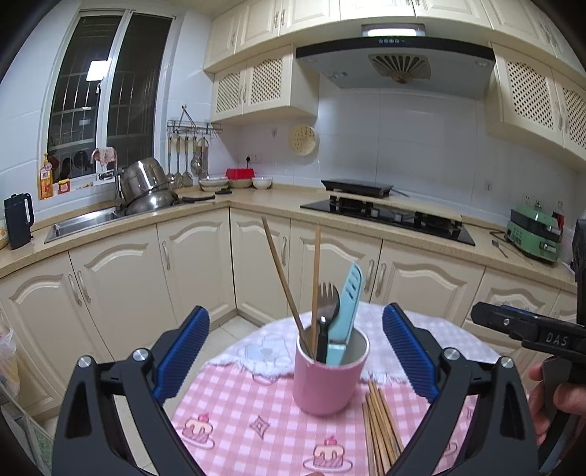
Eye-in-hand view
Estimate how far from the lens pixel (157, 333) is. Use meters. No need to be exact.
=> roughly 0.93 m
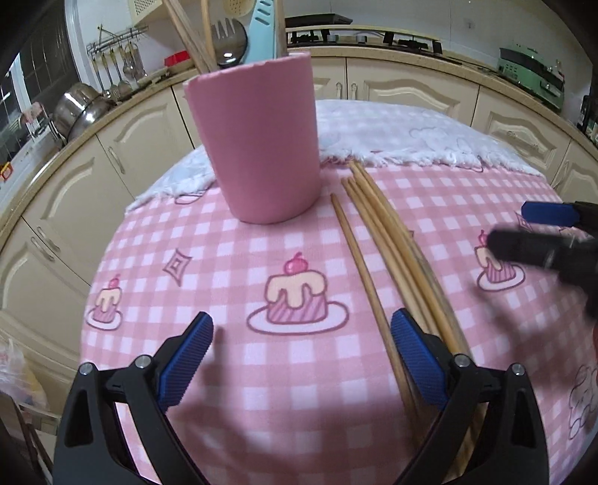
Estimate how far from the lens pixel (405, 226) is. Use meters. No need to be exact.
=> roughly 0.15 m
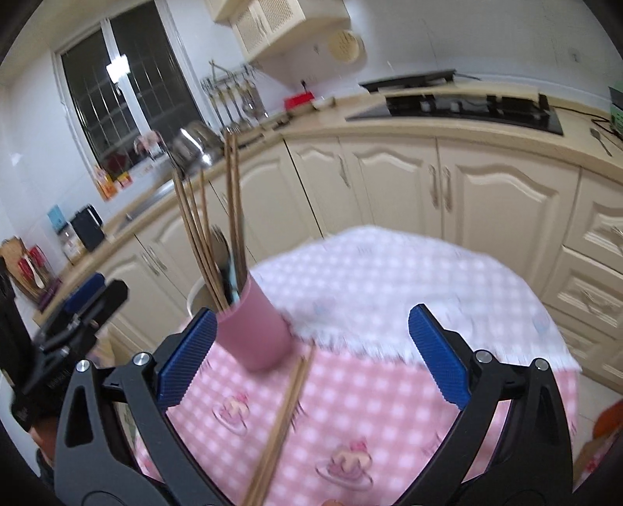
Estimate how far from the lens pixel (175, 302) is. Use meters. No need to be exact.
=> roughly 1.06 m
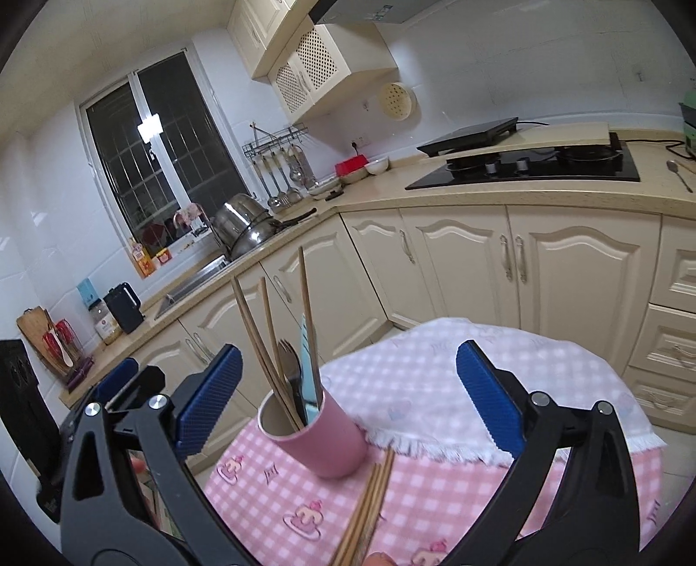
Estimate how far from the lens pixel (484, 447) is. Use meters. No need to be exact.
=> roughly 0.20 m
